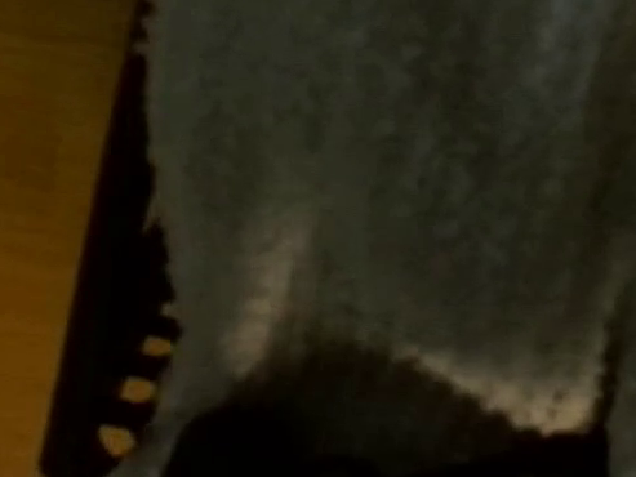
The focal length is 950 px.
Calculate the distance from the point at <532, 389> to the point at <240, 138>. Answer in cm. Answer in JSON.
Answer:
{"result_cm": 5}
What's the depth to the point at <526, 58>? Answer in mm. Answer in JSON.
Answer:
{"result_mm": 111}
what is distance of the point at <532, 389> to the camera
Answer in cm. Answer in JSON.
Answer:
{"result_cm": 12}
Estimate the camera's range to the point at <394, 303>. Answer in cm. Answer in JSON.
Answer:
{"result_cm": 12}
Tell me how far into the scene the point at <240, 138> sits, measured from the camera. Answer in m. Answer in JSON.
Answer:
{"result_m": 0.12}
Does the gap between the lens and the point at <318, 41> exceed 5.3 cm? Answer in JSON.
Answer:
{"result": true}
